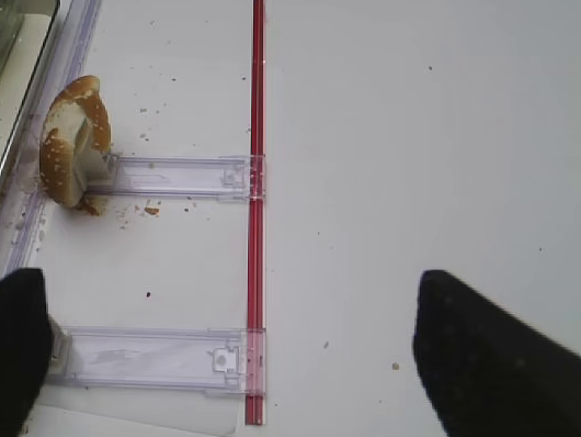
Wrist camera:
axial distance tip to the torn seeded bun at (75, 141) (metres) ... 0.220
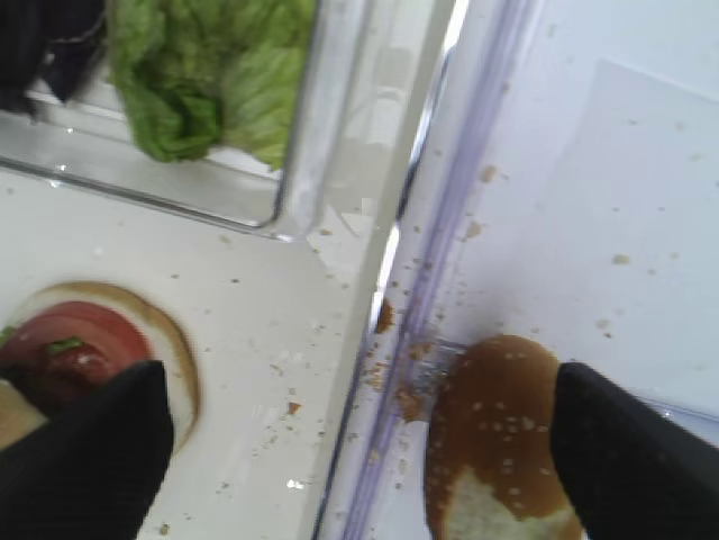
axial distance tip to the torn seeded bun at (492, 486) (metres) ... 0.030
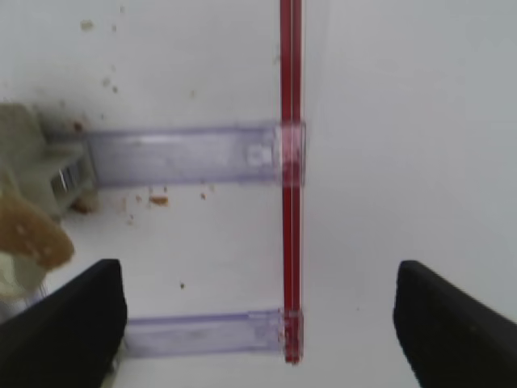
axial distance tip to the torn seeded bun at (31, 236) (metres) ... 0.033
